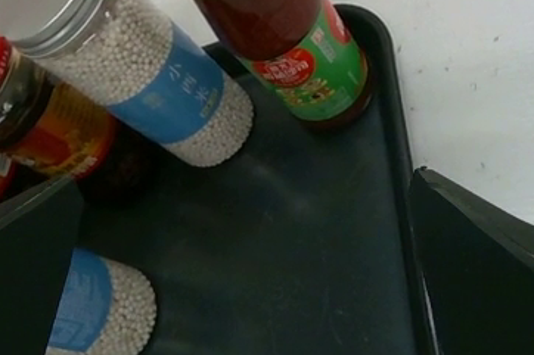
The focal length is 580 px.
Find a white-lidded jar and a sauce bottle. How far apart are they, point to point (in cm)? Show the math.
White-lidded jar: pixel (71, 12), depth ~ 24.1 cm
Sauce bottle: pixel (264, 3), depth ~ 24.1 cm
Offset across the image ~ 8.0 cm
Depth offset = 24.1 - 24.1 = 0.0 cm
Distance = sqrt(offset across the image**2 + depth offset**2) = sqrt(8.0**2 + 0.0**2) = 8.0 cm
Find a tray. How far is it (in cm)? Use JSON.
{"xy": [294, 343], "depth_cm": 28.7}
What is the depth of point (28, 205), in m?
0.119
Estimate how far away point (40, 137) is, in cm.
31.0
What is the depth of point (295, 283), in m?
0.300
